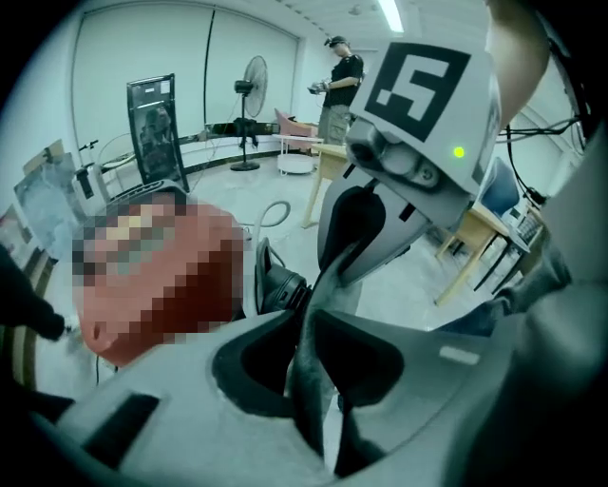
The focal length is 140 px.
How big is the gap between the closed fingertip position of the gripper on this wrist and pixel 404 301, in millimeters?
690

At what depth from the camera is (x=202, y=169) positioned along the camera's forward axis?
1725 millimetres

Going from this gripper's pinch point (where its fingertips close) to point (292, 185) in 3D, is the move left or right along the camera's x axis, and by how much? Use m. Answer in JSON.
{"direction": "left", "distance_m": 0.128}

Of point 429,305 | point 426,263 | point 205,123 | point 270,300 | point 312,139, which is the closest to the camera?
point 270,300

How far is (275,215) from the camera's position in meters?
0.966

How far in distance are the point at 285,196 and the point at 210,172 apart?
1.275 m

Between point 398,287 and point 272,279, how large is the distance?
2.389ft

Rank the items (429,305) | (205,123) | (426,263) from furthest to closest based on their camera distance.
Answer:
(205,123), (426,263), (429,305)

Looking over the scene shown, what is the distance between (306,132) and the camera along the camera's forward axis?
2088mm

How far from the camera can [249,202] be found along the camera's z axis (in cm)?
107.9

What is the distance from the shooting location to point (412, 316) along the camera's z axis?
50.5 centimetres

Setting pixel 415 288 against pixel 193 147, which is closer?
pixel 415 288

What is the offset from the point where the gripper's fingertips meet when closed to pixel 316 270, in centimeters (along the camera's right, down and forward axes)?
(5.4, 9.2, 55.0)

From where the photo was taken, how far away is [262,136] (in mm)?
2226

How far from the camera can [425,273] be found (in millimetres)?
697

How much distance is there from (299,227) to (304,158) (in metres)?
1.324

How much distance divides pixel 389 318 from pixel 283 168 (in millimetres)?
1760

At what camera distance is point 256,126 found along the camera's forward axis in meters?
2.001

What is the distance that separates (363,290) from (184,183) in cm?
166.3

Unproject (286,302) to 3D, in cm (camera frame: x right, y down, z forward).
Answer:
(-1.5, 5.4, 11.6)

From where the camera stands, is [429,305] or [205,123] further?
[205,123]

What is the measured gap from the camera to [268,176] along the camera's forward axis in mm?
1597

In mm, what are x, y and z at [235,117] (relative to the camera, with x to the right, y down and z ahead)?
(-1137, -2035, 1809)

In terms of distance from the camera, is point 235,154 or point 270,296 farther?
point 235,154

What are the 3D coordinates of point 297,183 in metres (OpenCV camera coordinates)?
(-0.063, -0.621, 1.503)

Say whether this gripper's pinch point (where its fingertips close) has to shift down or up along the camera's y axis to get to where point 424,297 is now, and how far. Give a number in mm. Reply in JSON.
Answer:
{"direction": "down", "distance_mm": 243}

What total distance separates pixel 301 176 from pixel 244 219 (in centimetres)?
109.3
